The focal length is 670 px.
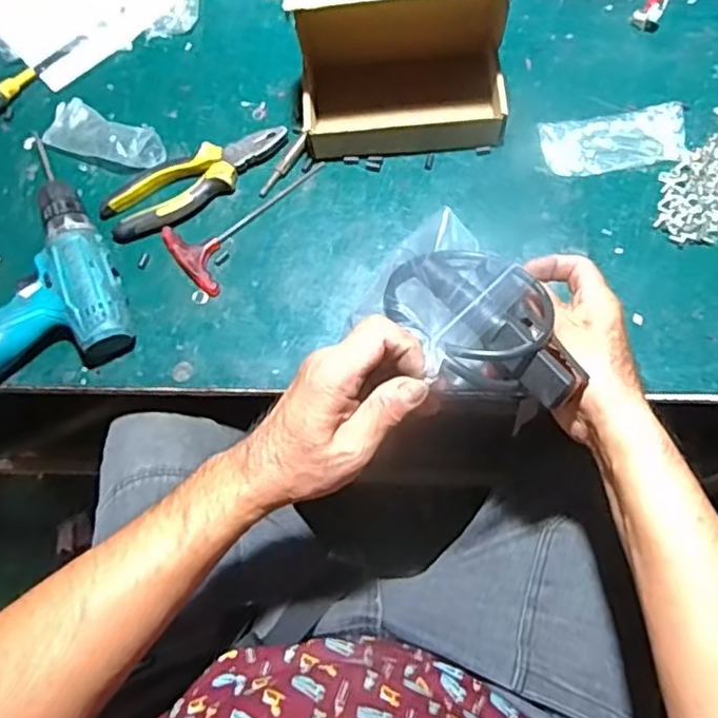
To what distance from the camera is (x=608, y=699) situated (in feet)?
1.702

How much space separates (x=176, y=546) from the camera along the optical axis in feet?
1.327

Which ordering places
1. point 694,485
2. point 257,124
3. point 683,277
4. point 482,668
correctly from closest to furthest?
1. point 694,485
2. point 482,668
3. point 683,277
4. point 257,124

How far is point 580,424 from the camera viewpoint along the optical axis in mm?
471

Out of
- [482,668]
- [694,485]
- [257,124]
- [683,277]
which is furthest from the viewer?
[257,124]

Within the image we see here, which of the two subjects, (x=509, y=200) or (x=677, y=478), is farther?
(x=509, y=200)

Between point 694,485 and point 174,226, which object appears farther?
point 174,226

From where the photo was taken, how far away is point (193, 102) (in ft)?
2.388

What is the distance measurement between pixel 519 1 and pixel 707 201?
314mm

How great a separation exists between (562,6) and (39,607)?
74.7 centimetres

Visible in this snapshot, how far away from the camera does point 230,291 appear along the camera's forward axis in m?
0.655

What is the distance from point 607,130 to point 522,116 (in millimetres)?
88

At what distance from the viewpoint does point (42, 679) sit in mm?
375

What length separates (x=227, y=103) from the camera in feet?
2.369

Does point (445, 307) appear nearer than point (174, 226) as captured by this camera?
Yes

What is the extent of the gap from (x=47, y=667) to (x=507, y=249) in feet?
1.610

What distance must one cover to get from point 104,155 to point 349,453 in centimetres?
45.0

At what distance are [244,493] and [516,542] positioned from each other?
29.6 cm

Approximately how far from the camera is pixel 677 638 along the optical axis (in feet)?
1.283

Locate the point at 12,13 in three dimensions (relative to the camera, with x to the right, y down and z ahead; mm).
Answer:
(-393, -397, 753)

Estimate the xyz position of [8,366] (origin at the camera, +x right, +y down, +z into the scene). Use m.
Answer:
(-0.319, 0.003, 0.632)

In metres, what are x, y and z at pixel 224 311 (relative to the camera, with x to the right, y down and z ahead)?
(-0.128, -0.049, 0.650)

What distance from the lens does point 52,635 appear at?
37.9 cm
